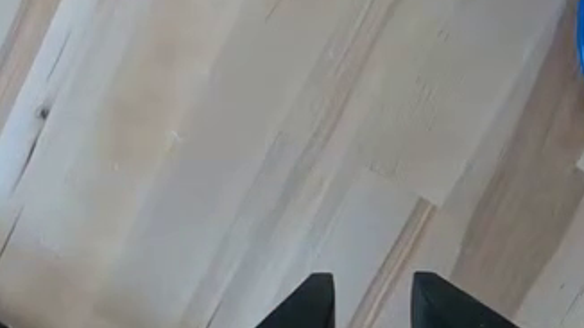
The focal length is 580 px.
**What is the true 3D distance from point <194, 298> to point <377, 99>? [inches] A rough figure will do.**
6 inches

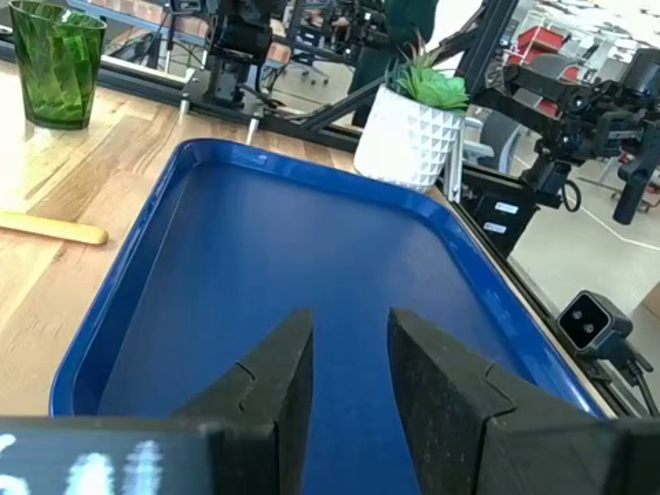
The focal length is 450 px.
**What is the true 3D distance from point <113, 69> to point <486, 466>? [inches] A rough figure will do.**
31 inches

